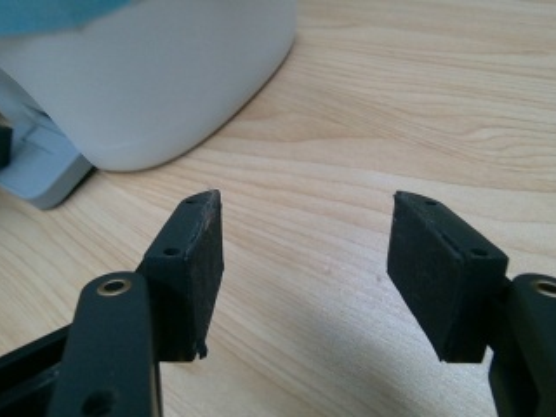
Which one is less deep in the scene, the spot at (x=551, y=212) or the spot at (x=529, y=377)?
spot at (x=529, y=377)
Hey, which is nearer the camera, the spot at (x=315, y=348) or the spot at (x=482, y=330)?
spot at (x=482, y=330)
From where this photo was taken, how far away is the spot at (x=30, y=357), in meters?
0.065
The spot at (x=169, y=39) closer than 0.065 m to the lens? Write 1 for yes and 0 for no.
0
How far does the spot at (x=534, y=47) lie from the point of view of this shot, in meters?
0.211
